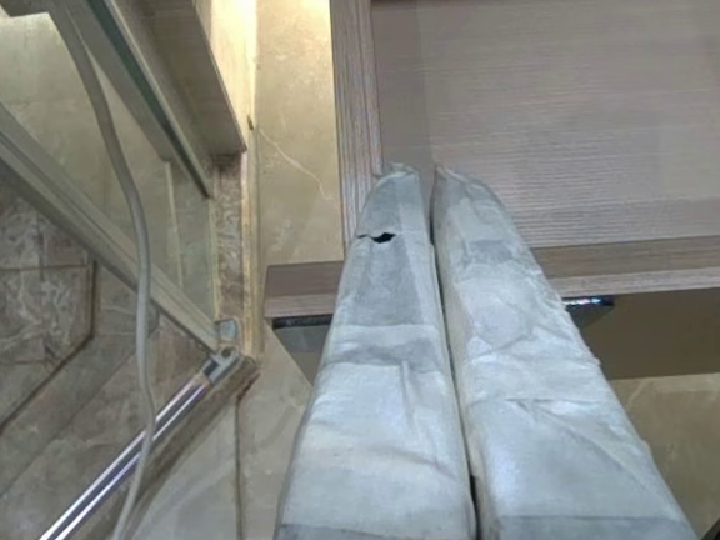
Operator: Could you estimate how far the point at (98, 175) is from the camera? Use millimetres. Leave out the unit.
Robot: 386
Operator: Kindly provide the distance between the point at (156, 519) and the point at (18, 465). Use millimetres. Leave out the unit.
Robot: 118
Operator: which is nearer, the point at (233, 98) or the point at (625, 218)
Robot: point at (625, 218)
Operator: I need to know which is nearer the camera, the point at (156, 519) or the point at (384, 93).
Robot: point at (384, 93)
